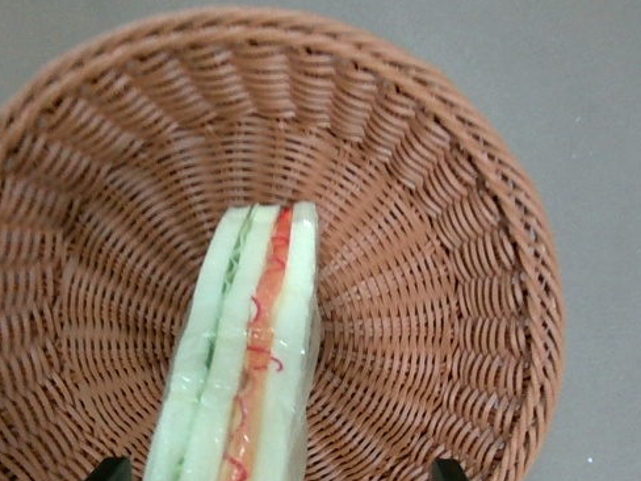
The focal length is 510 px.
Operator: If the photo were rotated a quarter turn counterclockwise, would the basket @ (426, 243) end up nearer the bottom or top? Format: JSON
Robot: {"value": "top"}
Operator: Would the basket @ (426, 243) get closer to the centre if the camera's view shifted left? Format: JSON
Robot: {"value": "no"}
